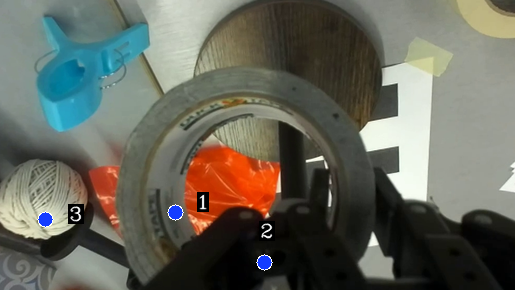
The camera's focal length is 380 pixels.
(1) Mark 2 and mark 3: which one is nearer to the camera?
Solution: mark 2
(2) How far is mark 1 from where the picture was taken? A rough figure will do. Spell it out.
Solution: seven inches
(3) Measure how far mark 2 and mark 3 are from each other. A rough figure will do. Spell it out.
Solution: thirteen inches
